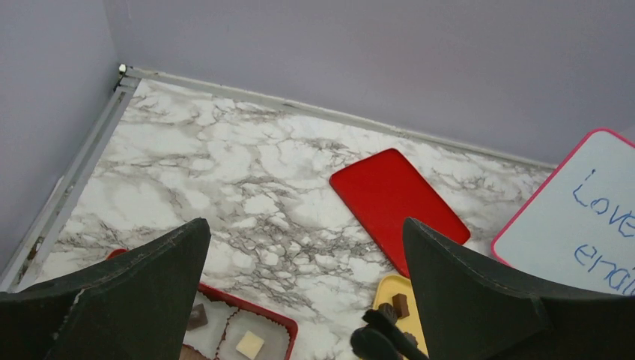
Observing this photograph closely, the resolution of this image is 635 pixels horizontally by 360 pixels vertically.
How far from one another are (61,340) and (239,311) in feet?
1.299

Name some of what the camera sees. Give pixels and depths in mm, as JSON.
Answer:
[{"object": "box", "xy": [258, 311], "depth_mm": 420}]

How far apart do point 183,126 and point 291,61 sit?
0.250 meters

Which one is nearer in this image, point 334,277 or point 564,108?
point 334,277

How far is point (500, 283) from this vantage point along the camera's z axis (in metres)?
0.076

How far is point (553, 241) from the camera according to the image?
0.594 metres

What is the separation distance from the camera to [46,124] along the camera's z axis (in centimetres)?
46.7

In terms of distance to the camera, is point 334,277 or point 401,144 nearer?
point 334,277

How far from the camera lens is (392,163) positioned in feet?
2.325

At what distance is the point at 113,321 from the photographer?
0.258 feet

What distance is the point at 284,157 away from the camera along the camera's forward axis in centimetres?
63.4

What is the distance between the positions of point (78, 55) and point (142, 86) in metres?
0.121

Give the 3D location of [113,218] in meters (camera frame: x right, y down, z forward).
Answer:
(-0.303, 0.050, 0.470)

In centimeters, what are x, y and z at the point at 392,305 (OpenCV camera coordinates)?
(11.5, 19.4, 51.8)

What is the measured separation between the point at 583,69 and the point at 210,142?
783 mm

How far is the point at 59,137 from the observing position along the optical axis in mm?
505

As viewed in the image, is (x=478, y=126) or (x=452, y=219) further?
(x=478, y=126)

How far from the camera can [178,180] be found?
0.537 m
